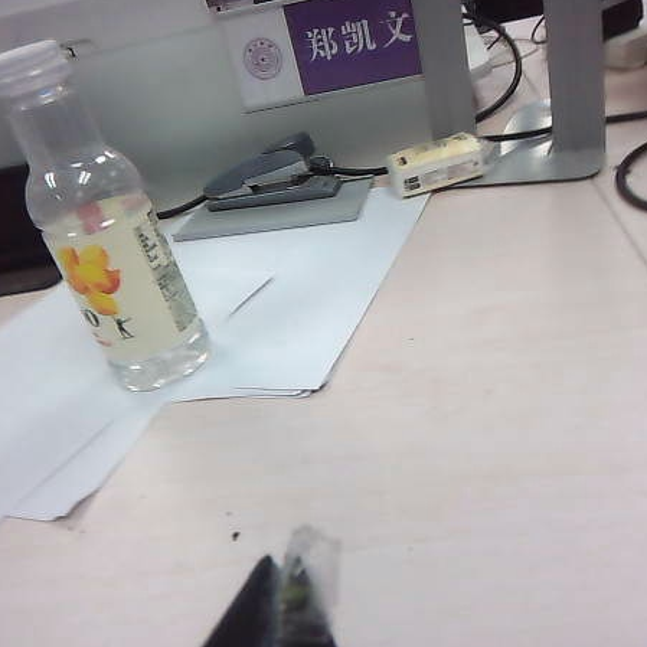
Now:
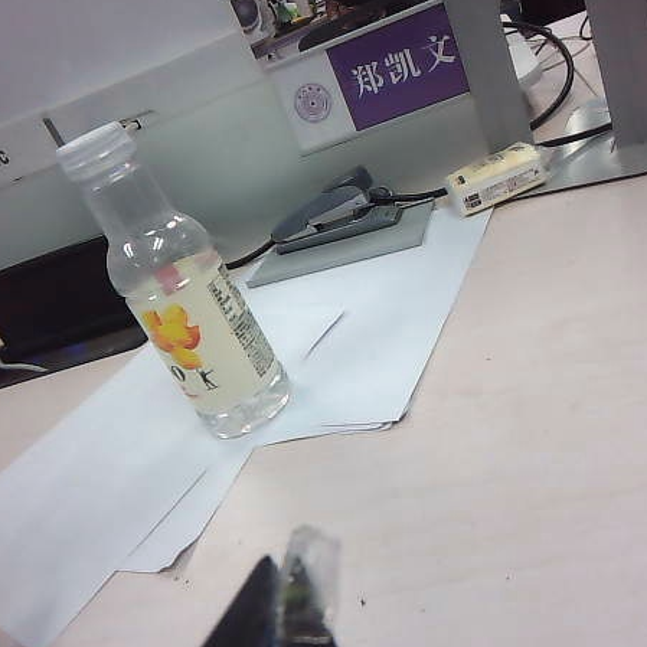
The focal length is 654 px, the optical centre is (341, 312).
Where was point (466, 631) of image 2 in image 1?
[364, 598]
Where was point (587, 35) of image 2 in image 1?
[538, 39]
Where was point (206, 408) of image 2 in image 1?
[118, 358]
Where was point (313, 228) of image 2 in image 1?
[248, 188]
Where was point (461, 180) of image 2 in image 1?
[403, 161]
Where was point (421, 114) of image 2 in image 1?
[371, 89]
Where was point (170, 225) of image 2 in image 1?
[100, 160]
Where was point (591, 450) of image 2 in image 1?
[501, 435]
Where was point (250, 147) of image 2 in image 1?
[191, 95]
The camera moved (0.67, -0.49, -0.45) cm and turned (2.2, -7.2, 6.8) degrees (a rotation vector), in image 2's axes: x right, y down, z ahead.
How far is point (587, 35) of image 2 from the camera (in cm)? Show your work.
Same point in image 1: (538, 39)
Lens distortion: small
Without the rotation = (538, 39) rotated by (-2.2, 7.2, -6.8) degrees = (593, 30)
Parallax in x = 593 − 587 = 6 px, too small to triangulate
Depth by eye ≈ 90.6 cm
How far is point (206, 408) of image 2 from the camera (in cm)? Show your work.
Same point in image 1: (118, 358)
Lens distortion: small
Without the rotation = (118, 358) rotated by (-2.2, 7.2, -6.8) degrees = (214, 402)
Parallax in x = 214 − 206 = 8 px, too small to triangulate
Depth by eye ≈ 41.8 cm
